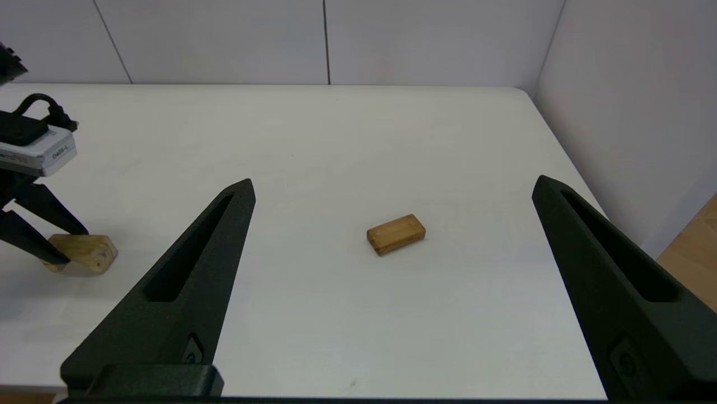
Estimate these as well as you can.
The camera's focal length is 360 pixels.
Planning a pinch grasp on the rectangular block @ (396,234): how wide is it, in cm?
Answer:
3.2 cm or so.
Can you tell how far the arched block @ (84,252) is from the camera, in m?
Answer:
It's 0.363 m away.
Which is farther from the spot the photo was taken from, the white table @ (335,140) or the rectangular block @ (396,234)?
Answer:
My answer is the white table.
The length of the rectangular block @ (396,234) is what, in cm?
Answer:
6.3 cm end to end.
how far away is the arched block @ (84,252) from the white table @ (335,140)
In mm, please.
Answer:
Roughly 359 mm.
